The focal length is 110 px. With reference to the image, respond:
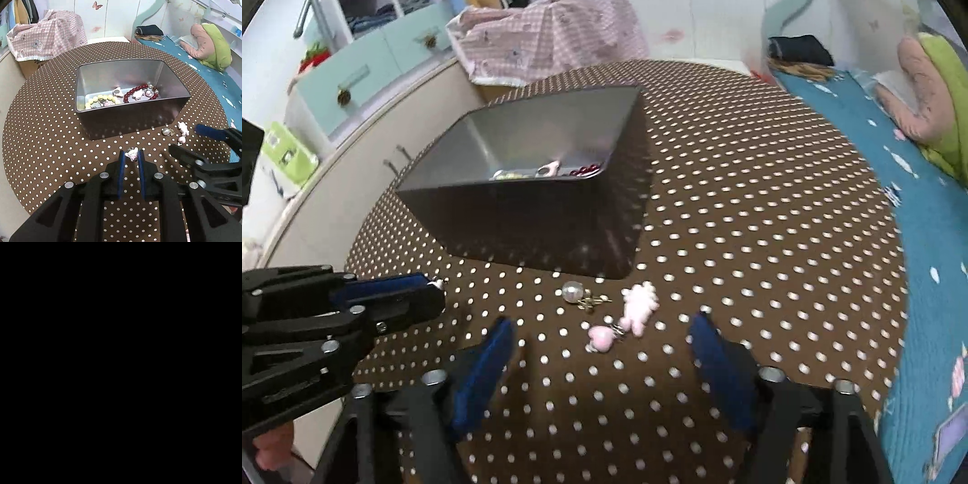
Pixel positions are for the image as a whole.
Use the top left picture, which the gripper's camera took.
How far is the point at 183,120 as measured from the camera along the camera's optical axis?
191mm

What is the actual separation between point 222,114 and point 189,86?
113 millimetres

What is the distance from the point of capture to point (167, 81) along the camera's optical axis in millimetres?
179

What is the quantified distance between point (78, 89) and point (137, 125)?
9.2 cm

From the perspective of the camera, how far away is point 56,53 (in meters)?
0.63

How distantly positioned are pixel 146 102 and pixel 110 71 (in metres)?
0.10

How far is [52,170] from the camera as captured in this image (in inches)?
5.37

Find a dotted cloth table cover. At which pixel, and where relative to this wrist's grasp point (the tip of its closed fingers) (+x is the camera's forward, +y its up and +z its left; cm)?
(48, 141), offset (3.2, 0.7, 13.3)

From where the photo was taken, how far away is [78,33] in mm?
900

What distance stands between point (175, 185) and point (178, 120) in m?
0.15

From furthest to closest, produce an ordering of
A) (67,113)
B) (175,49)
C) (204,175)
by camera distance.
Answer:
(175,49)
(67,113)
(204,175)

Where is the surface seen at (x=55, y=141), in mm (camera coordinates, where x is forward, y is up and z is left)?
(162, -31, 105)

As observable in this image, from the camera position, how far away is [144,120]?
0.483ft

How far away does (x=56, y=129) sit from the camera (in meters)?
0.17

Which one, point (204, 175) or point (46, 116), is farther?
point (46, 116)

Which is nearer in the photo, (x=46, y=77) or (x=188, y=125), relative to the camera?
(x=188, y=125)

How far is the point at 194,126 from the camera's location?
18.4cm

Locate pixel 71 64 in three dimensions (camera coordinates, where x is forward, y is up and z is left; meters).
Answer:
(0.278, 0.158, 0.142)
